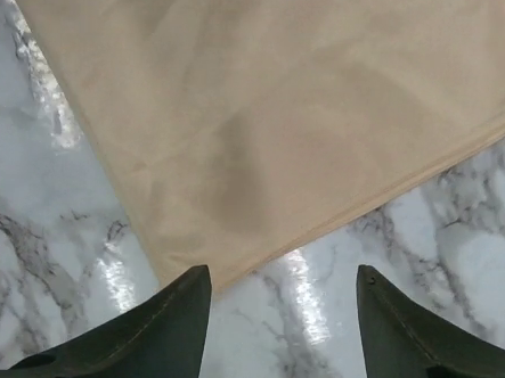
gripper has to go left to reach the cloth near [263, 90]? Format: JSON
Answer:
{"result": true}
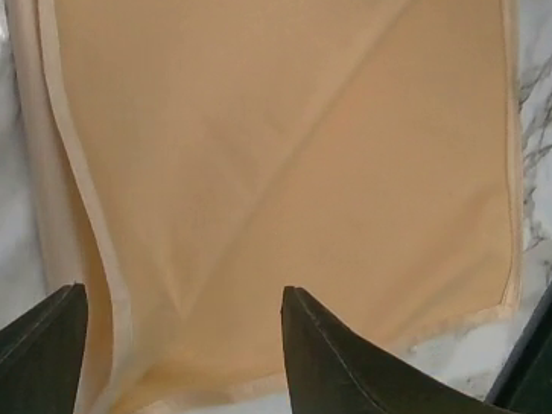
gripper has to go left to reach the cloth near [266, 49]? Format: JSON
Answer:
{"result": false}
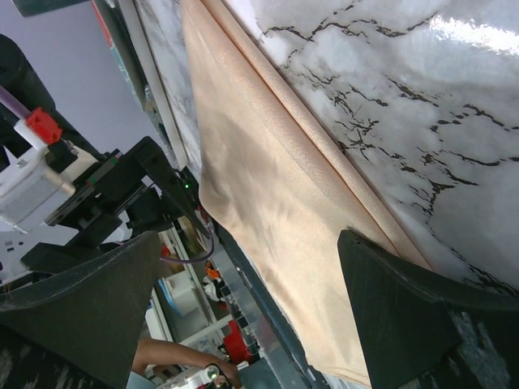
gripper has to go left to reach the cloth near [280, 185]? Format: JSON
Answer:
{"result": false}
